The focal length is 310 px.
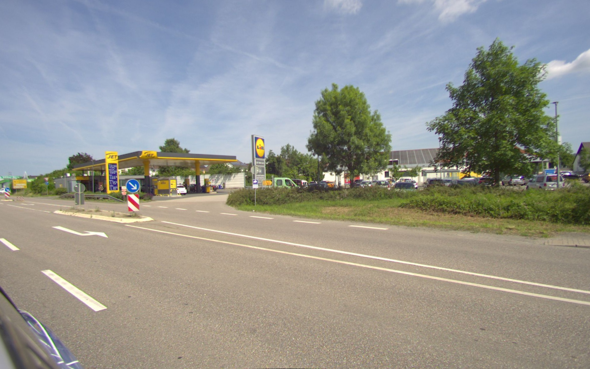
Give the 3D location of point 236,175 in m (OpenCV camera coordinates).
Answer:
(-11.52, -1.75, 65.80)

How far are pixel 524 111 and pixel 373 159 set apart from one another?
8734 mm

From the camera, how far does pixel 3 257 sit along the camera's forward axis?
6.92 meters

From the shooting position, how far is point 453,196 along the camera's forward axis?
17439mm

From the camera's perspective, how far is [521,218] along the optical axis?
12.2 metres

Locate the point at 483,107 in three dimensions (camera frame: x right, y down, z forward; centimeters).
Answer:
(1298, -496, 2060)

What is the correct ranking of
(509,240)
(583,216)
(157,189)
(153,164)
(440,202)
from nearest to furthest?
(509,240)
(583,216)
(440,202)
(157,189)
(153,164)

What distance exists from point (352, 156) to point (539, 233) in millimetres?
12024

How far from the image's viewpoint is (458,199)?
14.5 meters

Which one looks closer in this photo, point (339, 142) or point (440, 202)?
point (440, 202)

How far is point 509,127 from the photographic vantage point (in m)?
17.3

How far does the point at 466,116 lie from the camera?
18614 mm

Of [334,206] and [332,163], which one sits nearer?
[334,206]

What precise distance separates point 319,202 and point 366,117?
608 centimetres

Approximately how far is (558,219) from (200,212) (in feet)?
57.5

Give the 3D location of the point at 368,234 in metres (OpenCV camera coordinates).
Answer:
(2.35, 1.49, 9.19)

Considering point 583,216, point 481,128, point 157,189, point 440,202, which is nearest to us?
point 583,216

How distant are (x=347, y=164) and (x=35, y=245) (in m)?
16.1

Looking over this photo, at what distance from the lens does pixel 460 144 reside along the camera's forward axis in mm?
20120

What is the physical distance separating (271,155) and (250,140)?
166 feet

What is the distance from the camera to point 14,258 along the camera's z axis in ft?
22.2

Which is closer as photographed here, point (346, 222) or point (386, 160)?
point (346, 222)

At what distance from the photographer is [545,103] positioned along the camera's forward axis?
16199 mm
